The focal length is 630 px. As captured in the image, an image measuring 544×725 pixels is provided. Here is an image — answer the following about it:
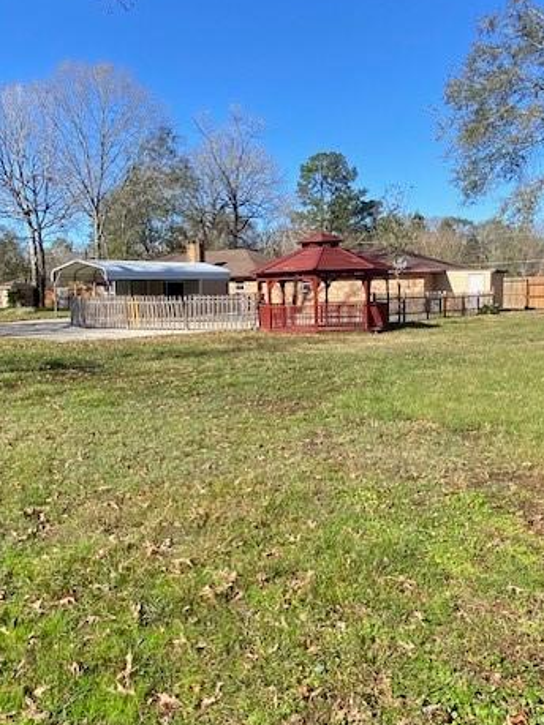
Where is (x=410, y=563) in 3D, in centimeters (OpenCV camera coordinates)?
(83, 121, 387)

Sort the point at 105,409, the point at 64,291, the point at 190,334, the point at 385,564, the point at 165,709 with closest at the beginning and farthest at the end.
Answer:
the point at 165,709 < the point at 385,564 < the point at 105,409 < the point at 190,334 < the point at 64,291

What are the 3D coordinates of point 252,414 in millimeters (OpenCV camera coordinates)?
(-259, 666, 8066)

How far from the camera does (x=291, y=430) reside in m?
7.21

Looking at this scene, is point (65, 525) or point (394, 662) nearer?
point (394, 662)

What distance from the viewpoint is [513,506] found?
483 centimetres

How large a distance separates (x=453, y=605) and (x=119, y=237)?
4948 centimetres

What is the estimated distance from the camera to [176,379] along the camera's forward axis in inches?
434

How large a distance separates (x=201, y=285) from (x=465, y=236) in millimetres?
40552

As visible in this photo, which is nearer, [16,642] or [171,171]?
[16,642]

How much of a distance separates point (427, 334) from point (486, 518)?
54.6 ft

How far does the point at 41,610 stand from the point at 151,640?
68 cm

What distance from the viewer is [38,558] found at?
391 centimetres

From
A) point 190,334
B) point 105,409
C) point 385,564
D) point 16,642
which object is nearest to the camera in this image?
point 16,642

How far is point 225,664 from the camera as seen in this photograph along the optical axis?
289cm

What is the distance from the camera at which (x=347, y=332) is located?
21.9 metres

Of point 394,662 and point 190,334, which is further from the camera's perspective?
point 190,334

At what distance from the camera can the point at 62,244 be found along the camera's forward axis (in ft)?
205

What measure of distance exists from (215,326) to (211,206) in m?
29.3

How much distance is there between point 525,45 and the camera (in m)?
26.0

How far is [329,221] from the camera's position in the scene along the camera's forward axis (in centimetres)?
5522

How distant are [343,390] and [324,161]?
48.7m

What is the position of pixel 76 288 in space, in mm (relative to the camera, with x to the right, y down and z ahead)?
(-12516, -4768, 39685)
